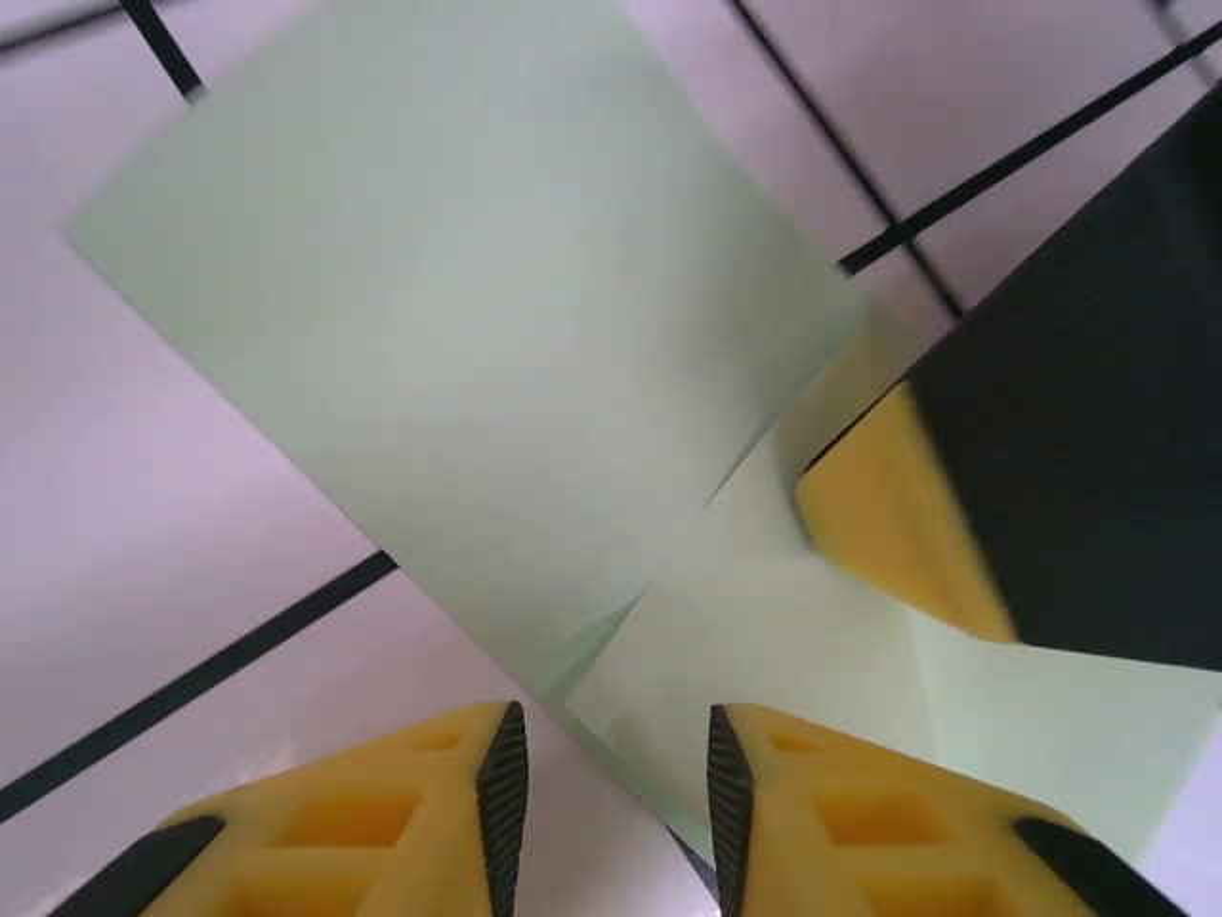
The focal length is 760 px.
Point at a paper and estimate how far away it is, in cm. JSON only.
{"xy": [468, 258], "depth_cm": 12.8}
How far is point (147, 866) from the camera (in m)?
0.06
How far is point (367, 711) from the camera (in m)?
0.11
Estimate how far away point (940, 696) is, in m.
0.13
